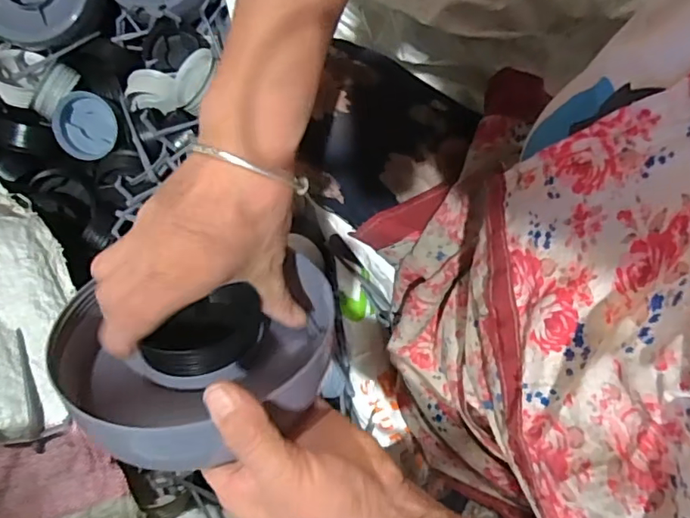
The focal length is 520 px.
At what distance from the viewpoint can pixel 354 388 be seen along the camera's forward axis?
527mm

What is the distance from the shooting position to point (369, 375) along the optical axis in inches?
20.66

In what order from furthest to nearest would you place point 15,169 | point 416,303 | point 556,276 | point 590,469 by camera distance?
point 15,169, point 416,303, point 556,276, point 590,469

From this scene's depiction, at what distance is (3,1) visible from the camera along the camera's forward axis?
59.3 cm

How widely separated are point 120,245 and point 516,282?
0.696 feet

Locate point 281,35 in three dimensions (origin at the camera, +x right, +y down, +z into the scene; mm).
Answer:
(-31, -108, 253)

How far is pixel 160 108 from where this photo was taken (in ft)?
2.059

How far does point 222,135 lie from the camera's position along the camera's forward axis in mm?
265

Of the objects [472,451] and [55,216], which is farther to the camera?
[55,216]

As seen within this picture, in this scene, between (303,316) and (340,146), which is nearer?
(303,316)

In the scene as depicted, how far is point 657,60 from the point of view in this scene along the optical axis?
193 millimetres

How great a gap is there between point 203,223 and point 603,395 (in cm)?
19.8

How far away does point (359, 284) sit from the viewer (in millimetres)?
536

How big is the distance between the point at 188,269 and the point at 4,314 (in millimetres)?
343

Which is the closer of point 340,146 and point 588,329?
point 588,329

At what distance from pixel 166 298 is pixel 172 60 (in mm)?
516

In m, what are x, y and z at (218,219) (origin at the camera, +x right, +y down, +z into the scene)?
(-0.064, -0.020, 0.263)

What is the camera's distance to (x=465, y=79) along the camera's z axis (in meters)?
0.729

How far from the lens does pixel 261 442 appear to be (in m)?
0.233

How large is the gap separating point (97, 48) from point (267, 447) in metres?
0.578

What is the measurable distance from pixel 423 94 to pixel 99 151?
409 millimetres

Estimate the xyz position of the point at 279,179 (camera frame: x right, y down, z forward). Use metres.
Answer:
(-0.034, -0.042, 0.273)

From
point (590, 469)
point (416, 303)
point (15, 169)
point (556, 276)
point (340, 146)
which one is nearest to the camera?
point (590, 469)
